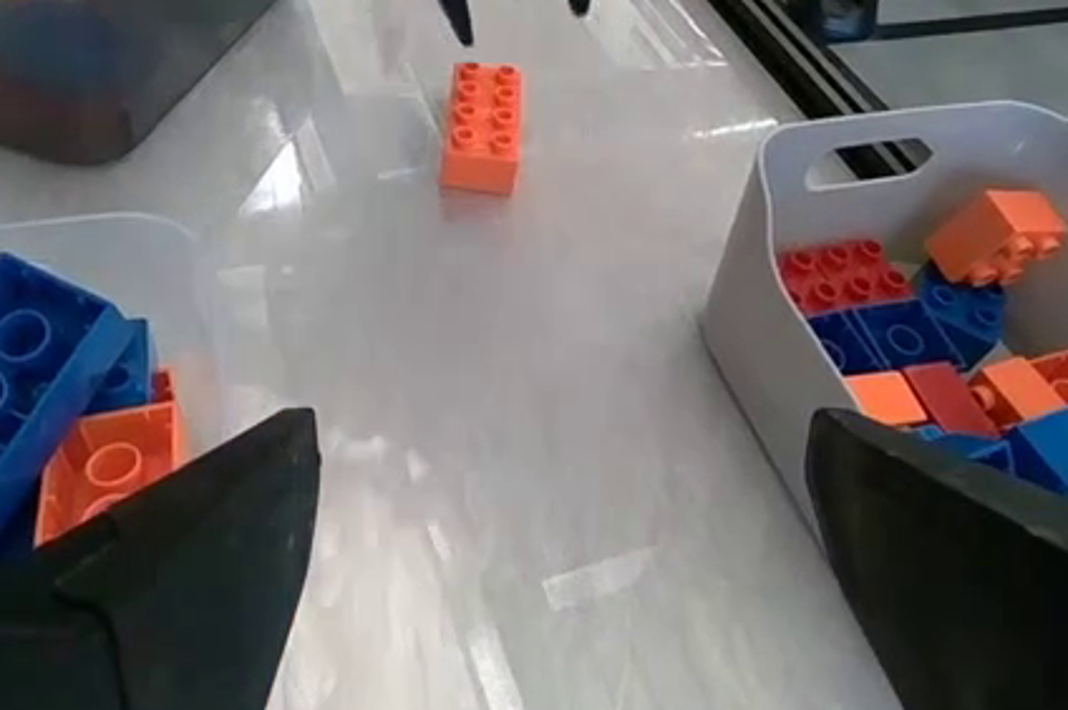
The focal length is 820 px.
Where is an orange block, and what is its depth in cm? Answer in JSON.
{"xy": [1001, 235], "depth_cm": 29.4}
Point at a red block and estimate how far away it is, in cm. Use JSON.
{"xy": [940, 388], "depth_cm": 27.4}
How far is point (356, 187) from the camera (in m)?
0.352
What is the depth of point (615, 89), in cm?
42.0
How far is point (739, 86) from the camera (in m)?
0.434
